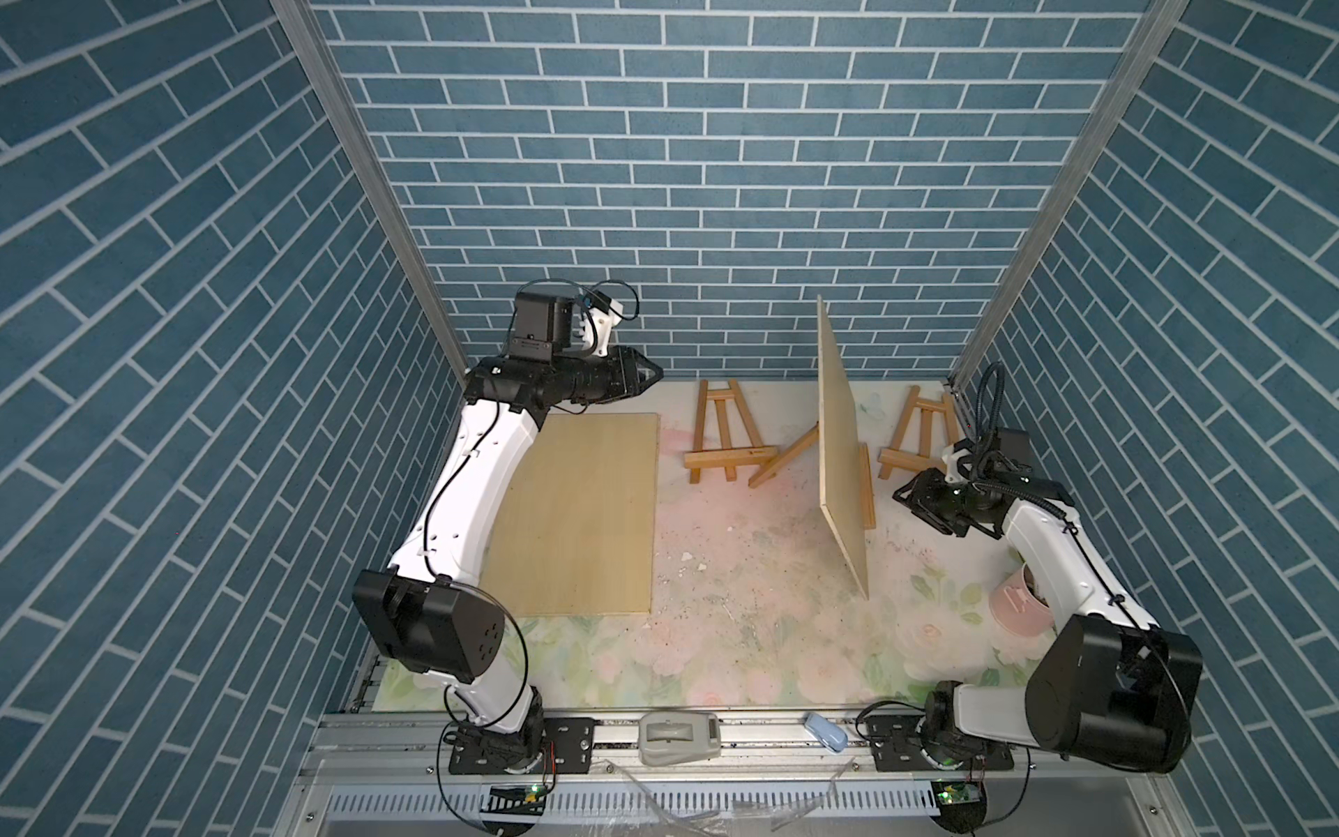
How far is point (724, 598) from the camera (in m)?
0.895
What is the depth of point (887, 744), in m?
0.749
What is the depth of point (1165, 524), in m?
0.723
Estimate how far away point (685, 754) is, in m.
0.733
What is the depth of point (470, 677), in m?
0.466
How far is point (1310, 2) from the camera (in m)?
0.558
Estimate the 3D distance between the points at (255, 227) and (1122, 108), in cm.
125.7
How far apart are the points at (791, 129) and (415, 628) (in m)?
0.866
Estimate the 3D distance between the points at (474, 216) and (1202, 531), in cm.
122.6
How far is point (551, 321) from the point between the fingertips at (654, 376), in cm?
20.5
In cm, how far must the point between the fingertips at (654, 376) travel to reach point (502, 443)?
30.0
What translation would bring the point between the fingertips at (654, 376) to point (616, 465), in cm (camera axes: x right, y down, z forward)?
-10.4, 15.3, 30.5
